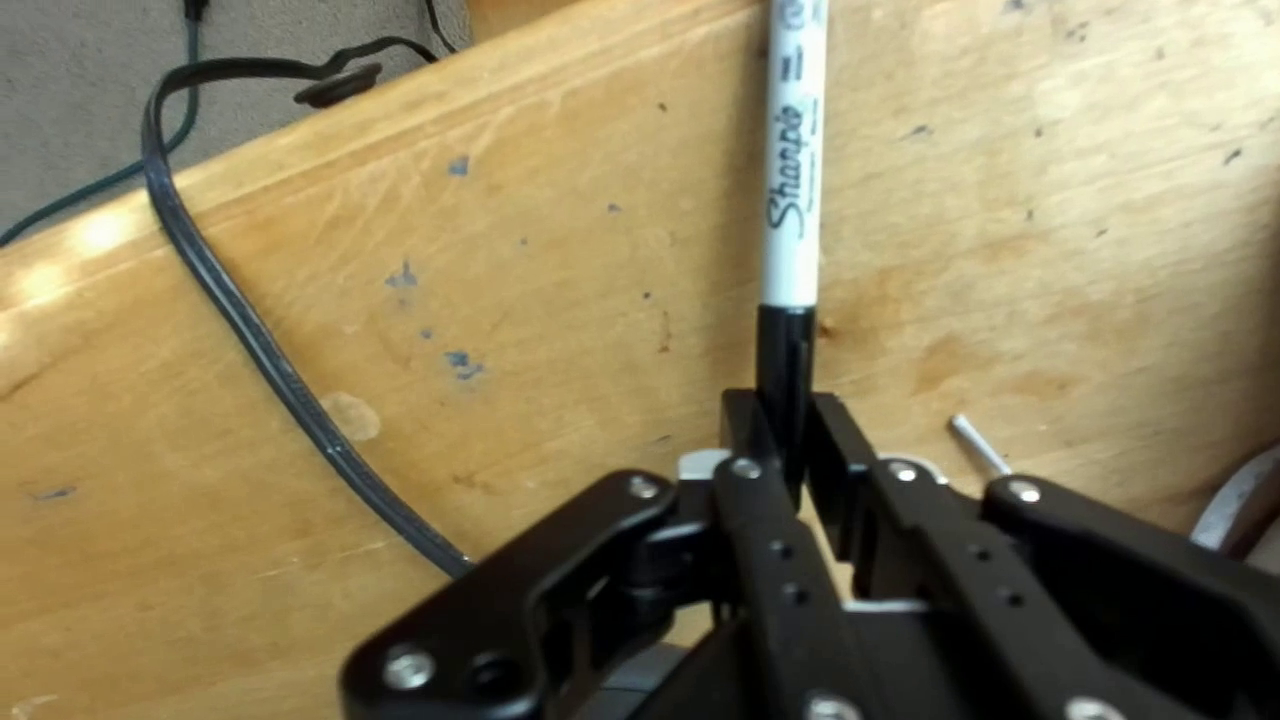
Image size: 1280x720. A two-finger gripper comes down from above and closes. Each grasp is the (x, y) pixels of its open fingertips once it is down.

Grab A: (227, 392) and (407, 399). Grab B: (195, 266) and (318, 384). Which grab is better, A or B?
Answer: A

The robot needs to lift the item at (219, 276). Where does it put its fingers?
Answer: [[287, 438], [370, 386]]

